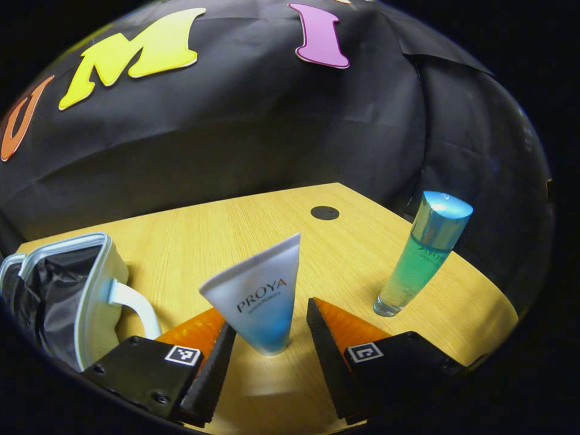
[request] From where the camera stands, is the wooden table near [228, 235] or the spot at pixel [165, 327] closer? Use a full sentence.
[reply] Comparing the wooden table near [228, 235] and the spot at pixel [165, 327], the smaller distance from the camera belongs to the spot at pixel [165, 327].
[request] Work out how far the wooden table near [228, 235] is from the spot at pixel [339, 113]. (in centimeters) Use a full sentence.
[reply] The straight-line distance between the wooden table near [228, 235] and the spot at pixel [339, 113] is 39.1 cm.
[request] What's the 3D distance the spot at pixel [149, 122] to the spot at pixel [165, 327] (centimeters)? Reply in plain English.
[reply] Straight-line distance, the spot at pixel [149, 122] to the spot at pixel [165, 327]: 37.3 cm.
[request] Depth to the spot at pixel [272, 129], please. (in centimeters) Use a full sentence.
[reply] The depth of the spot at pixel [272, 129] is 35.8 cm.
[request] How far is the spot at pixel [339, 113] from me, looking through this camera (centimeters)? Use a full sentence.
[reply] The spot at pixel [339, 113] lies at roughly 38.2 cm from the camera.
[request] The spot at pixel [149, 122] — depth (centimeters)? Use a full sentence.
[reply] Looking through the camera, the spot at pixel [149, 122] is about 24.0 cm away.
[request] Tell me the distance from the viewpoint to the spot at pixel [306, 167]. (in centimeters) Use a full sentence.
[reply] From the lens, the spot at pixel [306, 167] is about 44.1 cm away.
